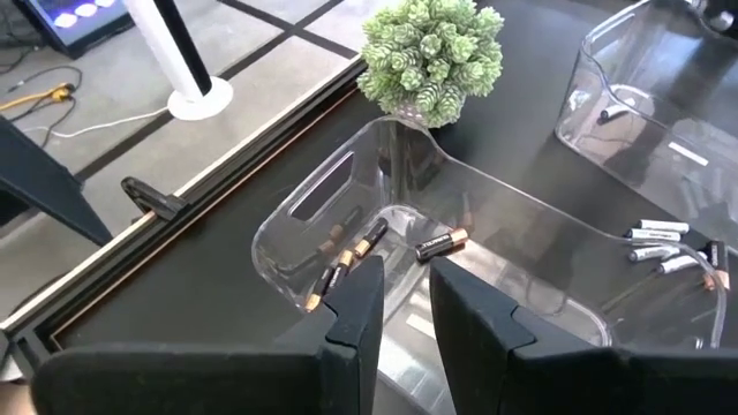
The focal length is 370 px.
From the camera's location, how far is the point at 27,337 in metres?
0.31

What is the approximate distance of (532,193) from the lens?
0.38 meters

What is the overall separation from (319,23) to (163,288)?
2.15 meters

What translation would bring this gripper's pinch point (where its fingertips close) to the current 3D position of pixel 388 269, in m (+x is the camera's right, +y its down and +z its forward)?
(0.004, 0.033, 0.226)

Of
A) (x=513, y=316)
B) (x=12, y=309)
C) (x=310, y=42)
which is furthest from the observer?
(x=310, y=42)

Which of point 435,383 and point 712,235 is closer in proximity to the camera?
point 435,383

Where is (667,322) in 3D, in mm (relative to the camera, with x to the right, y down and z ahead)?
(175, 66, 219)

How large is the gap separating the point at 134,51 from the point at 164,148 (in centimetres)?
88.9

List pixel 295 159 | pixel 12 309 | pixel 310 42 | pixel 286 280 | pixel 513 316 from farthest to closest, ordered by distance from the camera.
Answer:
pixel 310 42
pixel 12 309
pixel 295 159
pixel 286 280
pixel 513 316

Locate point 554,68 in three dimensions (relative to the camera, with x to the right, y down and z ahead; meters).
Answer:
(0.239, -0.187, 0.486)

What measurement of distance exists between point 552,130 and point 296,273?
0.32 m

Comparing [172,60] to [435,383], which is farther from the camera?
[172,60]

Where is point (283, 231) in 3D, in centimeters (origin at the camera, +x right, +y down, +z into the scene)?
(-6.3, 1.4, 26.6)

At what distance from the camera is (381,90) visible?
362 mm

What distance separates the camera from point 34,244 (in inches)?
54.06

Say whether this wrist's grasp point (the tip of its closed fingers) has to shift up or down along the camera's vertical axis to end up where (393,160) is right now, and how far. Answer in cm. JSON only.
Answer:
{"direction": "up", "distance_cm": 6.1}

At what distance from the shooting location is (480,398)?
68 millimetres

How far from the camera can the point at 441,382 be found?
0.922 ft

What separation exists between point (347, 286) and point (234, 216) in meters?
0.33

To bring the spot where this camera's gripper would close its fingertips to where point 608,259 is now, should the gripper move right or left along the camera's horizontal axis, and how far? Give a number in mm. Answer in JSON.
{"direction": "right", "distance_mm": 149}

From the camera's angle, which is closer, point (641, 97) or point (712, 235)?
point (712, 235)

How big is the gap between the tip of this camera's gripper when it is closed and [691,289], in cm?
19.9

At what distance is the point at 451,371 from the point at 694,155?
0.35 meters

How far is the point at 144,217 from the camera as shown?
36.2 centimetres

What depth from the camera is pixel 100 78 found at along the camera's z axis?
6.423ft

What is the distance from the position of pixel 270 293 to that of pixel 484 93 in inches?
10.96

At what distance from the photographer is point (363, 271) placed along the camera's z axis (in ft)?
0.30
